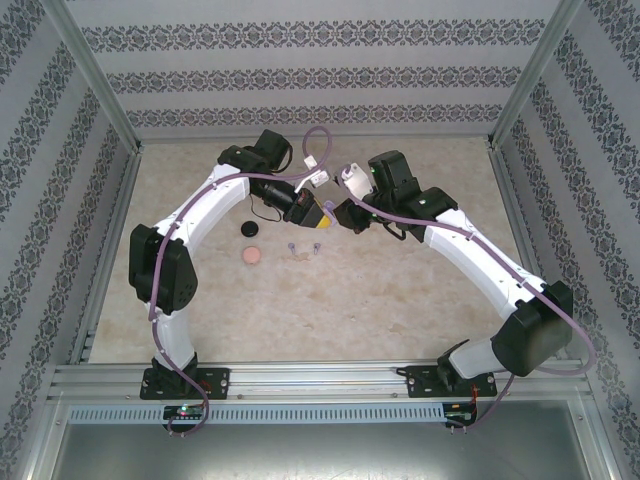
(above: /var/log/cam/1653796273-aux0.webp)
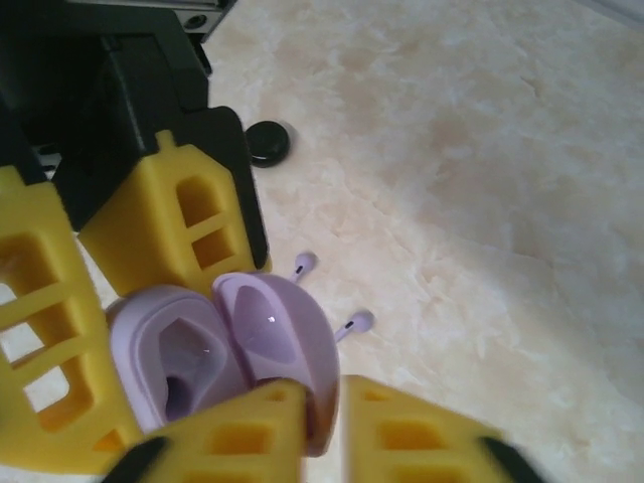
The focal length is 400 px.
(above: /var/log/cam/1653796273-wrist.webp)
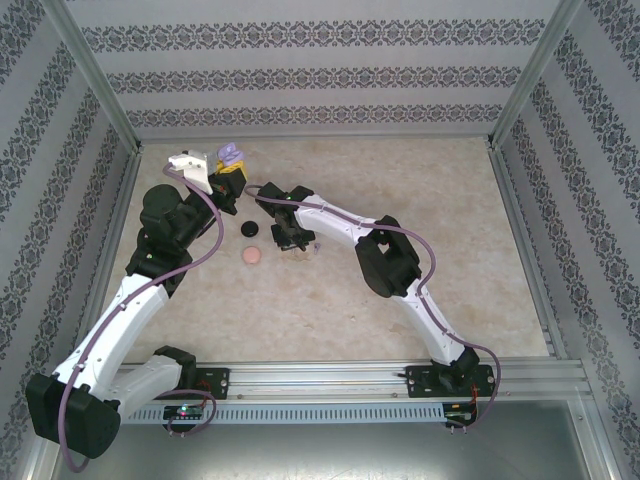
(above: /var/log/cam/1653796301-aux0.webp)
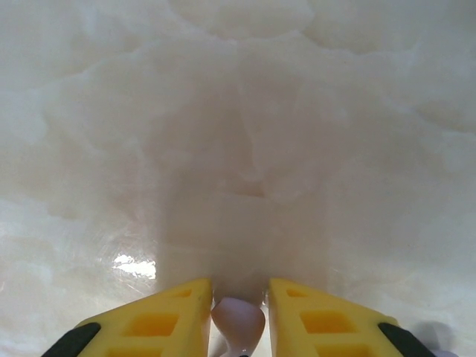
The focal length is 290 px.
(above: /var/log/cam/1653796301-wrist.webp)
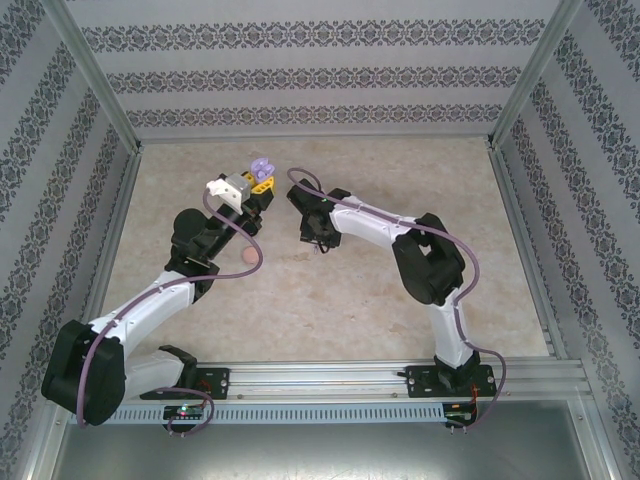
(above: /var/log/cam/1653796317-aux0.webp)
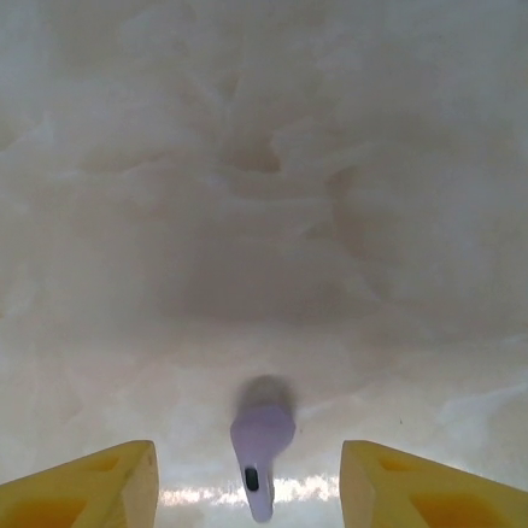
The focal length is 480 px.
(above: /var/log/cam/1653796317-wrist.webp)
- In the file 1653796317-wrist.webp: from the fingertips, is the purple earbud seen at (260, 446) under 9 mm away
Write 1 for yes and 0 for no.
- 0
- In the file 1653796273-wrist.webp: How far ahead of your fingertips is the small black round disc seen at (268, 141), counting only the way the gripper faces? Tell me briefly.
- Close to 314 mm.
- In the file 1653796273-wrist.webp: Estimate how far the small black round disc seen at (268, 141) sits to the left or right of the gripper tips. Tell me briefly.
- Probably 51 mm left.
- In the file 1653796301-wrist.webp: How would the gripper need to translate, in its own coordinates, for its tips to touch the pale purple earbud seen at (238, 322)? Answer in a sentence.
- Move the gripper 1 mm left, 1 mm down and 11 mm back.
